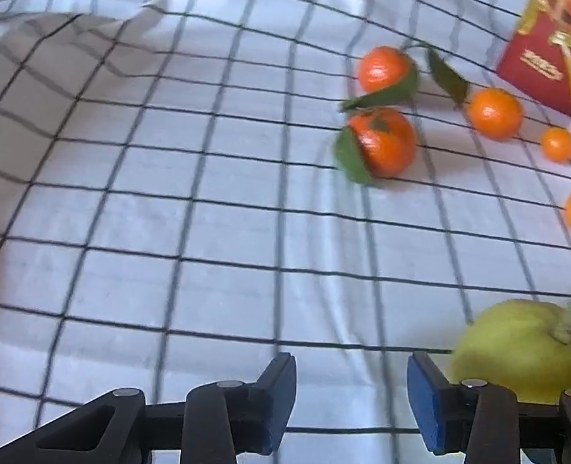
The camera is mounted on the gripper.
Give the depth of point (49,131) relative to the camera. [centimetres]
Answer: 26.1
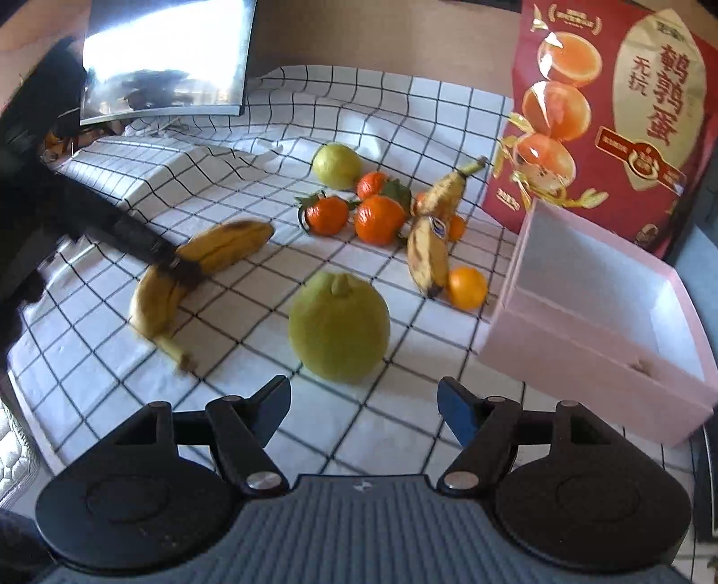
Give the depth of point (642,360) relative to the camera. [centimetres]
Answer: 15.2
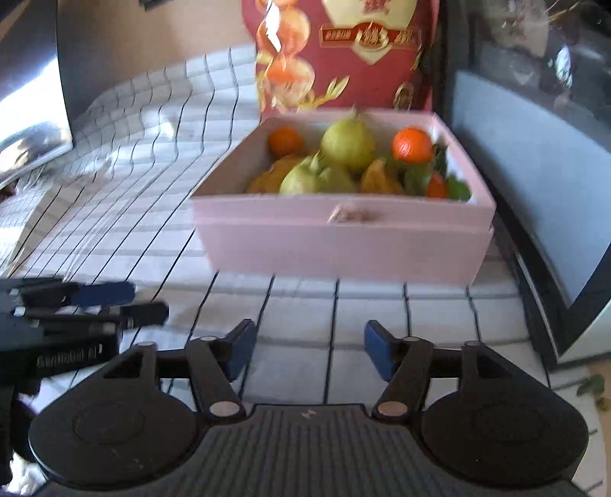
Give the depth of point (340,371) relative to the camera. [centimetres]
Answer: 14.9
